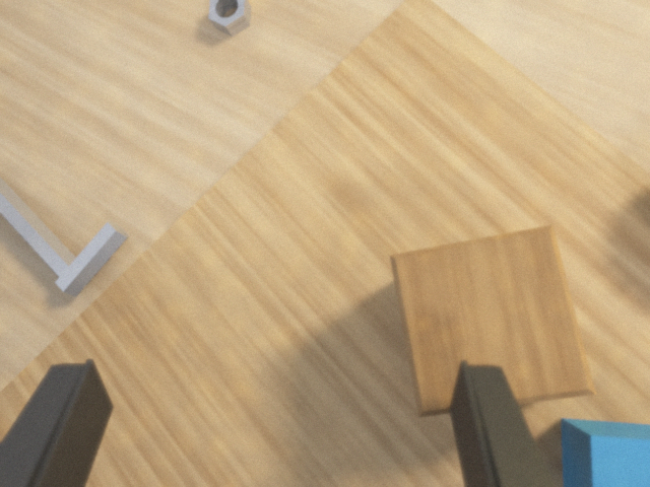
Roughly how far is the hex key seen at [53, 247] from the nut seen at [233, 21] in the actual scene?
Approximately 9.7 centimeters.
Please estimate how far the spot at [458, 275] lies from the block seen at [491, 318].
Estimated: 1.1 centimeters.
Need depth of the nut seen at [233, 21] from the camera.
Looks like 18.3 centimeters.
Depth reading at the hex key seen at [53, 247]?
Around 18.0 centimeters.
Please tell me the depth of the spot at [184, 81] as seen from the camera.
Maybe 19.0 centimeters.
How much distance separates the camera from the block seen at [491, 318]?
Depth: 11.7 centimeters.
